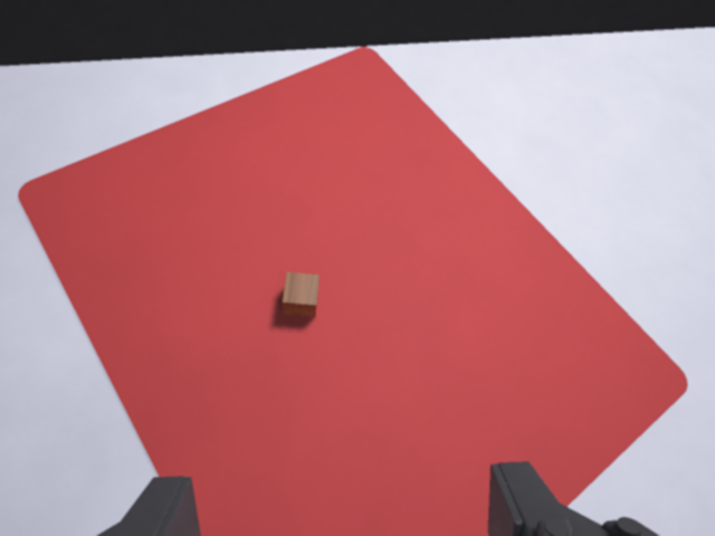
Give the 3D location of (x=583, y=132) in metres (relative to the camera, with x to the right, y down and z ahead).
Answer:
(0.230, -0.138, 0.500)

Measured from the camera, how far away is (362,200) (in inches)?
17.03

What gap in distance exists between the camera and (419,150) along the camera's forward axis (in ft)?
1.527

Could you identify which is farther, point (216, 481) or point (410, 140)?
point (410, 140)

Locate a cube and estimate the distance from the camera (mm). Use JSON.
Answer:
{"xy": [301, 294], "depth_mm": 359}

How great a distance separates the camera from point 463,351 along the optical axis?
1.241ft

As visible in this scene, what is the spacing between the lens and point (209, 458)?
326mm

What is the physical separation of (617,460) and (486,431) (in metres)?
0.097

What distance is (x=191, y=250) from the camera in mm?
393

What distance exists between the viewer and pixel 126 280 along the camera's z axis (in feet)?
1.234

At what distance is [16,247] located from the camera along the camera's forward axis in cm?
38.0

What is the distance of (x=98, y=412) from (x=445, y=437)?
0.238m

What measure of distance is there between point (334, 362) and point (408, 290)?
3.31 inches

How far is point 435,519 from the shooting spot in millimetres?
323

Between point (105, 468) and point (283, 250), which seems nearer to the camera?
point (105, 468)

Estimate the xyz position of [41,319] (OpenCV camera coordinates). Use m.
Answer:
(-0.229, 0.038, 0.357)

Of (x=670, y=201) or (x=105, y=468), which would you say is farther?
(x=670, y=201)

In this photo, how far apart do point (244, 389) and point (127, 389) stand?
7.9 centimetres
